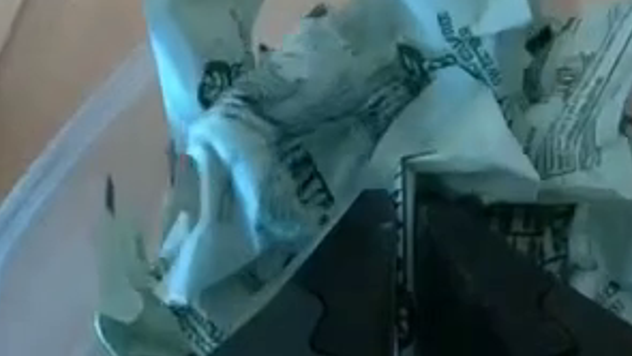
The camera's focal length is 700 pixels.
- depth of the point at column 258, row 279 (cm): 10.6
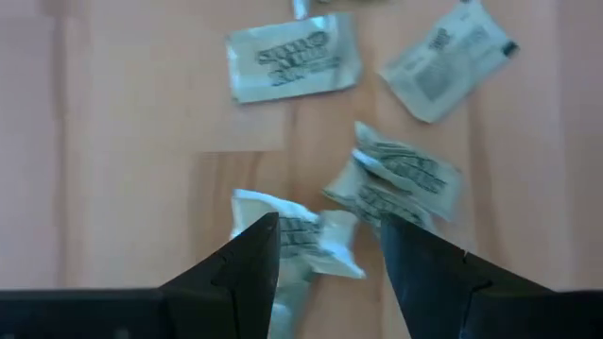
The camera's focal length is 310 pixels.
- depth of the point at column 409, row 264 (cm): 8.3
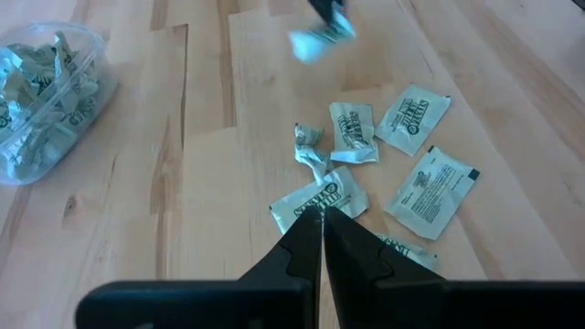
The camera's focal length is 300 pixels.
- depth of the point at column 319, row 66 (cm): 26.0
